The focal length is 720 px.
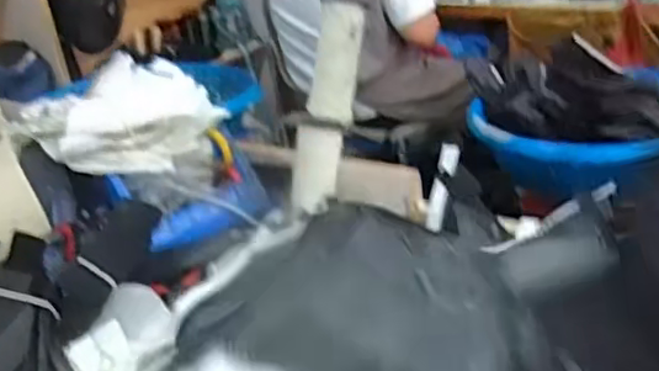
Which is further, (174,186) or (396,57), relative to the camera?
(396,57)

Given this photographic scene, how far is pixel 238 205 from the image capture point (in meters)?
0.863

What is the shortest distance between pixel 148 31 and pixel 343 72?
213.4 cm

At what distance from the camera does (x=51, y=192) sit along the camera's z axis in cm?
84.2

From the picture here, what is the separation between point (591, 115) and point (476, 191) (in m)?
0.963

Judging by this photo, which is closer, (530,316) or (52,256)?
(530,316)

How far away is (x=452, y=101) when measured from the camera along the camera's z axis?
81.65 inches

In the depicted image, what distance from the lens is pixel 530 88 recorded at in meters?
1.806

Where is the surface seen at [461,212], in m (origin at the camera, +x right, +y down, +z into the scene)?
(0.137, 0.028, 0.745)

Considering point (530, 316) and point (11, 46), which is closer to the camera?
point (530, 316)

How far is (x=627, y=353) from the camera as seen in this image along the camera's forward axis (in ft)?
0.799

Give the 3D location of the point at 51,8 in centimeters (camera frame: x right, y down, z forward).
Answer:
(-81.7, -52.1, 210.8)

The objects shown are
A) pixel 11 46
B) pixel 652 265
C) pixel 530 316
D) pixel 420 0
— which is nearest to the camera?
pixel 652 265

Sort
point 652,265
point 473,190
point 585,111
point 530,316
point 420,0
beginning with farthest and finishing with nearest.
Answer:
1. point 420,0
2. point 585,111
3. point 473,190
4. point 530,316
5. point 652,265

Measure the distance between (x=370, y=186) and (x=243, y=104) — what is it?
137.2 cm

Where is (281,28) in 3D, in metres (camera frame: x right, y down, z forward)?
(-0.133, -0.436, 1.996)

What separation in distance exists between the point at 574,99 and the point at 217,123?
3.385 ft

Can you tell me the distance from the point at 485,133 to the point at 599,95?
0.265 meters

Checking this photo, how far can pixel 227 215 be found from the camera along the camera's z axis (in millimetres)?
853

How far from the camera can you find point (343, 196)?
84.0cm

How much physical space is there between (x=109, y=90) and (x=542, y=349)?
74.3 centimetres

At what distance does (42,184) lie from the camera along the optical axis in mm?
839

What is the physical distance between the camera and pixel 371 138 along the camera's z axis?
77.59 inches
